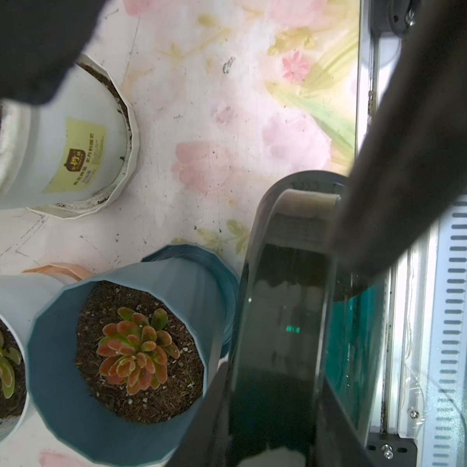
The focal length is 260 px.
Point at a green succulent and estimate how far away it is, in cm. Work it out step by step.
Location: (135, 346)
Edge pixels: (136, 393), (139, 313)
Span in pixels = √((139 - 136)² + (393 - 313)²) = 80 px
Actual span ≈ 6.0 cm
Depth = focal length × actual span / span in pixels = 260 × 6.0 / 80 = 19.5 cm
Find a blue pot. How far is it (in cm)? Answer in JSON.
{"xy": [208, 305], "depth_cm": 22.0}
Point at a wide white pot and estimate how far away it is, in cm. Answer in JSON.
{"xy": [62, 166], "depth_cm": 20.8}
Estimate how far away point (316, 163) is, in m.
0.284
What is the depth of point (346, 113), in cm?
27.5
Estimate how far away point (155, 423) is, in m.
0.223
